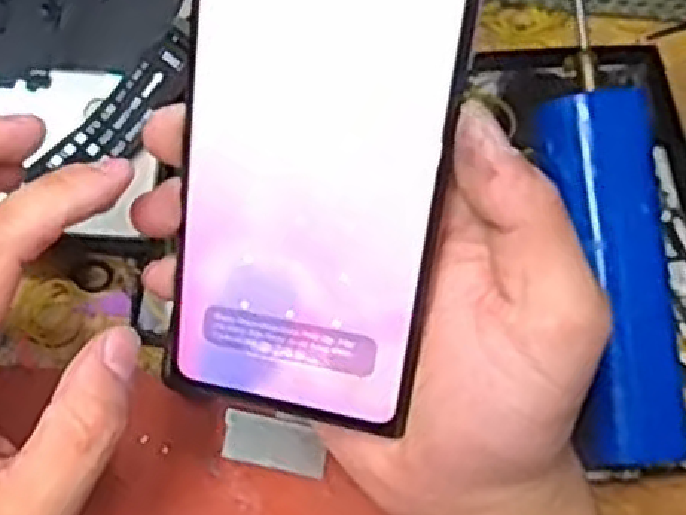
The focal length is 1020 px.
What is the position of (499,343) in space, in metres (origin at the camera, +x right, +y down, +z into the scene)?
(0.040, 0.024, 0.295)

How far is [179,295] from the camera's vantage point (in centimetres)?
32.1

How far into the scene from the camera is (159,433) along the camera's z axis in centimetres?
37.4

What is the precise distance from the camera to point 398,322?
0.308 meters

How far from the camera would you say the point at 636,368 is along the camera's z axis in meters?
0.388

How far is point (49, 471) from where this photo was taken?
271 millimetres

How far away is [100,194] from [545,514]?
159 mm

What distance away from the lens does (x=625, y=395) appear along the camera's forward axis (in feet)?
1.264

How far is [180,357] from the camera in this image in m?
0.327

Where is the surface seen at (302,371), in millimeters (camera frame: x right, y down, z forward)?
(-14, 36, 321)

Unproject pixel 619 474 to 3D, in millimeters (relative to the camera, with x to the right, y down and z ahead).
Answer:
(95, 79, 398)

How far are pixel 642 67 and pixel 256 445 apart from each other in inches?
9.27

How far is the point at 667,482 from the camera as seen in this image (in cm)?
41.9

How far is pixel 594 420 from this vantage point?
0.388 m
